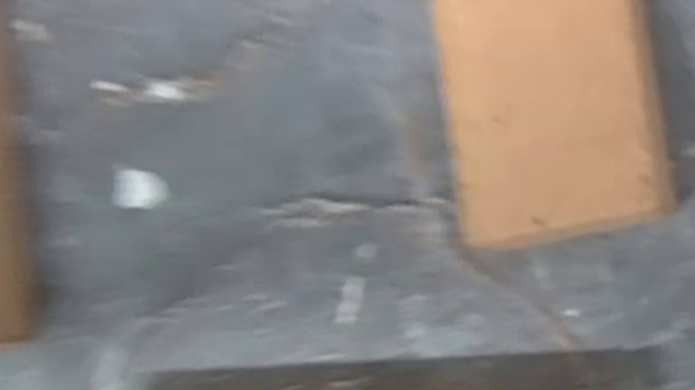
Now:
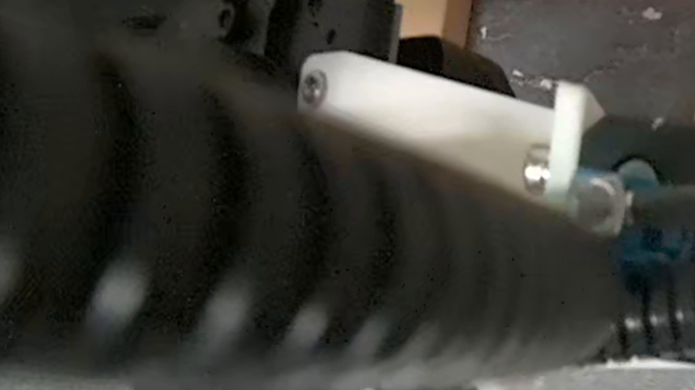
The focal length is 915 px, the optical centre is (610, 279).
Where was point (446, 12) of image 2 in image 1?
out of view
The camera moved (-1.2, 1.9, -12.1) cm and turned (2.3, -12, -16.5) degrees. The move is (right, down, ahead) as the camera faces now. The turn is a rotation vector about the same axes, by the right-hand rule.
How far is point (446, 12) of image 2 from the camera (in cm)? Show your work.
In image 1: out of view, so can't triangulate
Estimated depth: about 30.1 cm
